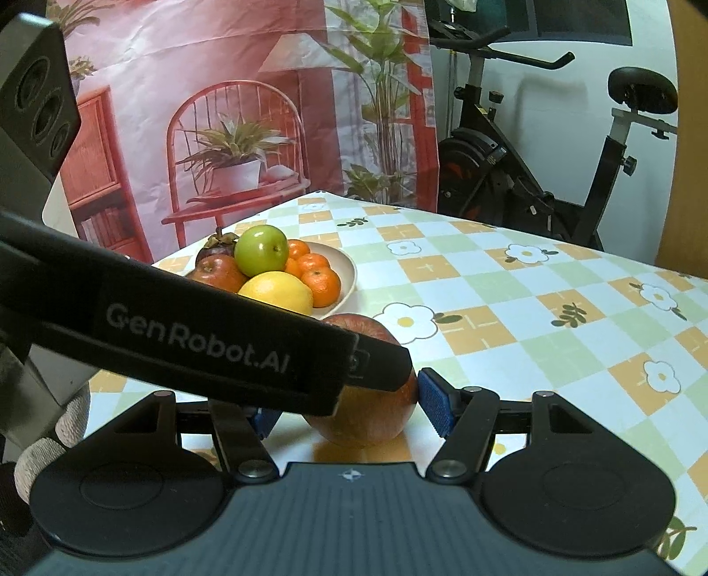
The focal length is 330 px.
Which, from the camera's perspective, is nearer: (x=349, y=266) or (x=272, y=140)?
(x=349, y=266)

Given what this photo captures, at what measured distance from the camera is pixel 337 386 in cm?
7.7

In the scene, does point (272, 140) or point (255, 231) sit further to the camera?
point (272, 140)

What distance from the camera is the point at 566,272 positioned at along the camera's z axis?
1.045 feet

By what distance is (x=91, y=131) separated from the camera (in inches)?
23.71

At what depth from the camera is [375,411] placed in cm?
11.9

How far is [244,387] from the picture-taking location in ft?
0.207

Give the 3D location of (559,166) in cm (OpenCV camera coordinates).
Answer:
(80.8, -48.8, 103.5)

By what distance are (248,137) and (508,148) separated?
0.836m

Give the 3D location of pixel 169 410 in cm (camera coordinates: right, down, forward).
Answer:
(-4.7, 3.1, 7.3)

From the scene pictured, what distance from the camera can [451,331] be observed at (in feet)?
0.849

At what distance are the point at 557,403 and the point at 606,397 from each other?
161 mm

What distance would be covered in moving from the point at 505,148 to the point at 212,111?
93.1 centimetres

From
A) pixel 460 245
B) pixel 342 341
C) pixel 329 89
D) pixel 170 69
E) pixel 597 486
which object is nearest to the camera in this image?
pixel 597 486

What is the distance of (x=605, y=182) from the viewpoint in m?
0.669

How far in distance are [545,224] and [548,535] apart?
1.023 m

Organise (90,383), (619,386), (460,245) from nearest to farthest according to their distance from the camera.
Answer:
(619,386) < (90,383) < (460,245)

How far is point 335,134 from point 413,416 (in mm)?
948

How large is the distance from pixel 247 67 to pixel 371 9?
18.16 inches

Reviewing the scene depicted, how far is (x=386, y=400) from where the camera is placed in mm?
120

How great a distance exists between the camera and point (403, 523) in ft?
0.137

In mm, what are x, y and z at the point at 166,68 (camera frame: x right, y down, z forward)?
(-494, -598, 630)

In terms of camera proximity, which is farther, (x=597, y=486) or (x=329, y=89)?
(x=329, y=89)
